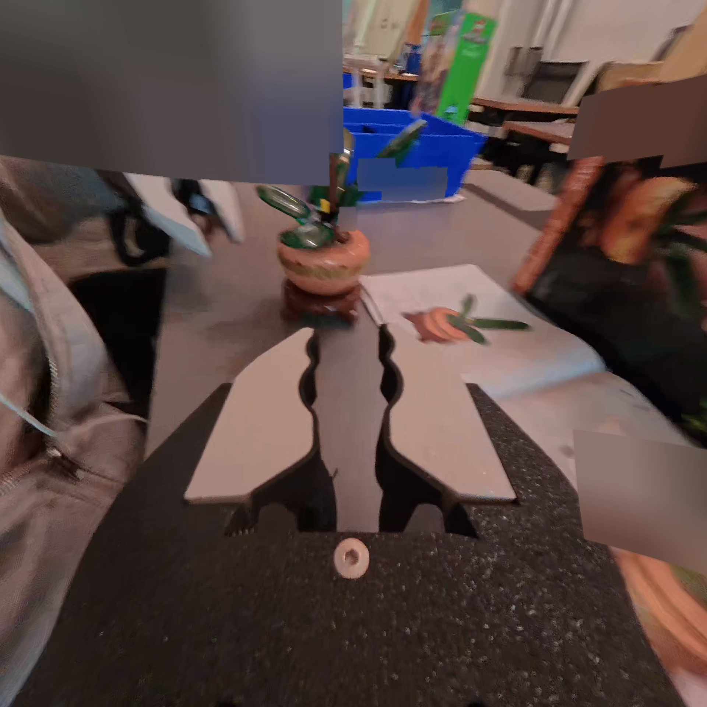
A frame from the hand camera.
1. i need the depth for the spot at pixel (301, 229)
236 millimetres.
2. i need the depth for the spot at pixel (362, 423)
214 millimetres.
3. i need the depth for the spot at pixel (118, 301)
358 millimetres.
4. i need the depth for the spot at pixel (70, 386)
194 millimetres.
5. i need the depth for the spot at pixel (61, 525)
181 millimetres.
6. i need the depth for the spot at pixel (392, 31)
840 millimetres.
